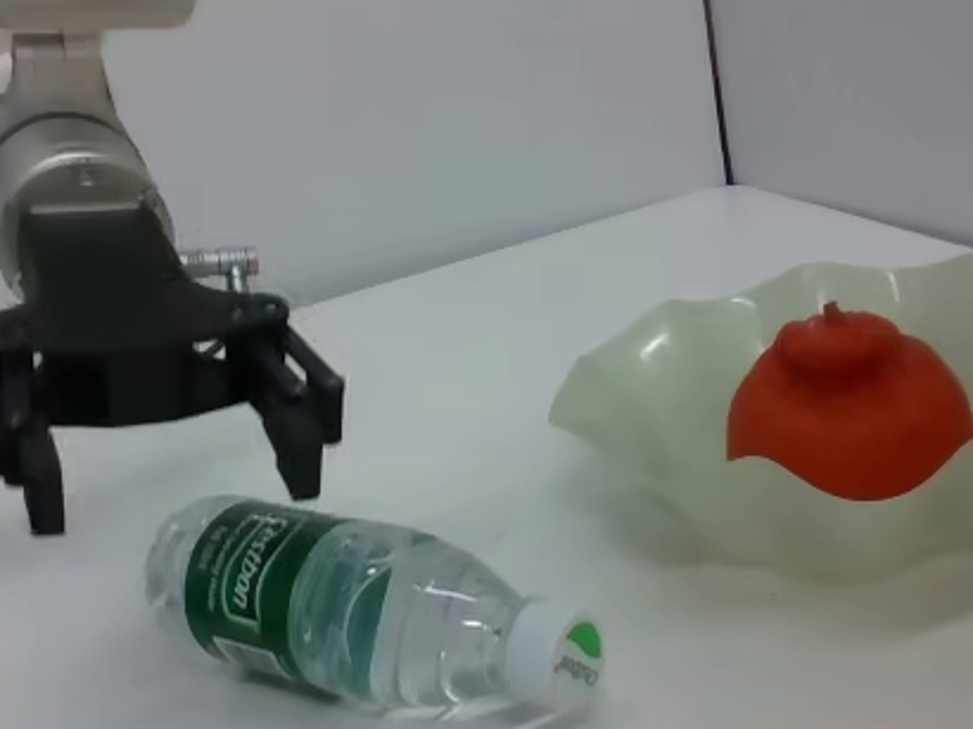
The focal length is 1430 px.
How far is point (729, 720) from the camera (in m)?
0.444
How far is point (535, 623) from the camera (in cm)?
43.7
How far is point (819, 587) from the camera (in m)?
0.506
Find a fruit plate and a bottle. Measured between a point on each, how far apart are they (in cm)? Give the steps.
Fruit plate: at (651, 395), depth: about 61.3 cm
Bottle: at (371, 613), depth: about 46.5 cm
Gap across the image: about 13.4 cm
Depth gap = 61.3 - 46.5 = 14.8 cm
Total distance = sqrt(gap across the image^2 + depth gap^2) = sqrt(13.4^2 + 14.8^2) = 20.0 cm
